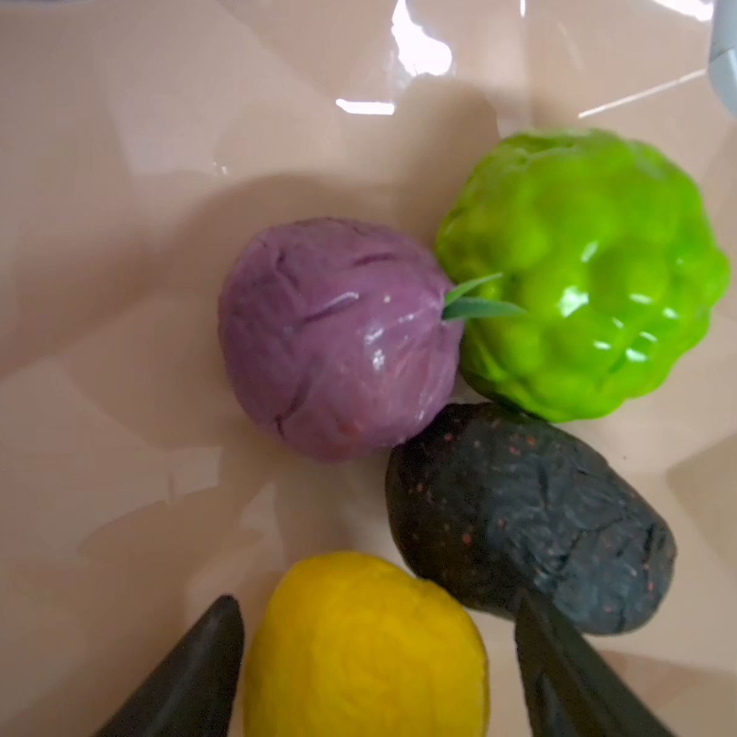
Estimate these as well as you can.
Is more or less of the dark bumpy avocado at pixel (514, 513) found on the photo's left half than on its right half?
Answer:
less
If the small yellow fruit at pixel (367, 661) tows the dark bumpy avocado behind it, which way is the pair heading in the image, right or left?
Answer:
left
